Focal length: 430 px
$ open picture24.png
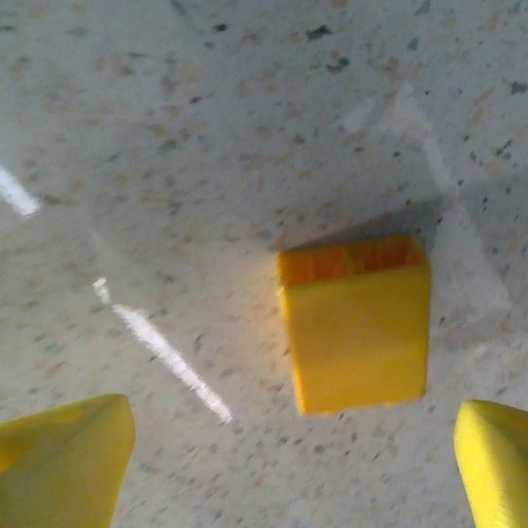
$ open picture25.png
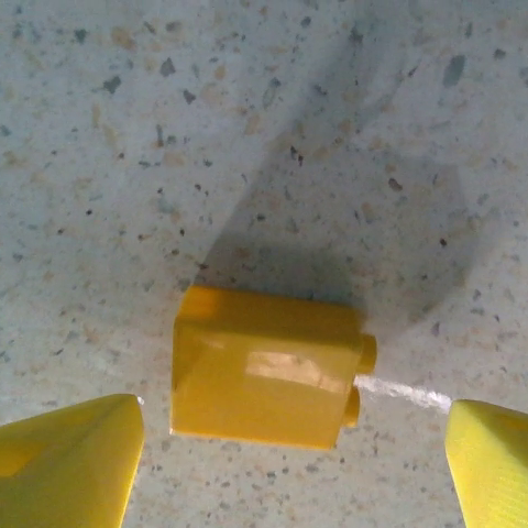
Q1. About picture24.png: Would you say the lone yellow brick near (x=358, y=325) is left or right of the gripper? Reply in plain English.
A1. Right, no doubt.

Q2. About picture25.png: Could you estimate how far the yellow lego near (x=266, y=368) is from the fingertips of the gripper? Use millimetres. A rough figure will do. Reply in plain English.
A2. Roughly 14 millimeters.

